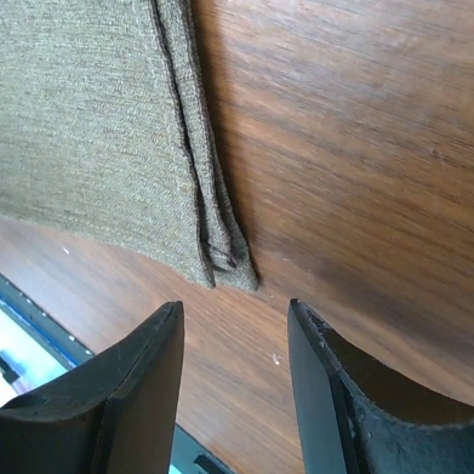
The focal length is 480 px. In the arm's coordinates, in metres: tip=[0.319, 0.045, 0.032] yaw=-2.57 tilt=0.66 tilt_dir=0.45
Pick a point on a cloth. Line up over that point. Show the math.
Cloth: at (30, 85)
Where the gripper would land: (278, 265)
Error right in the picture: about -0.105 m
Error up in the picture: about 0.038 m
Picture right, in the arm's axes = (cos(yaw), sin(yaw)) = (cos(-2.57), sin(-2.57)) = (-0.841, -0.541)
Picture up, in the arm's axes = (-sin(yaw), cos(yaw)) = (0.541, -0.841)
Move = error right * picture right + error up * picture up = -0.105 * (-0.841, -0.541) + 0.038 * (0.541, -0.841) = (0.109, 0.025) m
New position = tip + move = (0.319, 0.045) + (0.109, 0.025) = (0.428, 0.070) m
Length of the move = sqrt(0.109^2 + 0.025^2) = 0.112 m
Lined up already (within 0.02 m)? 0.112 >= 0.02, so no
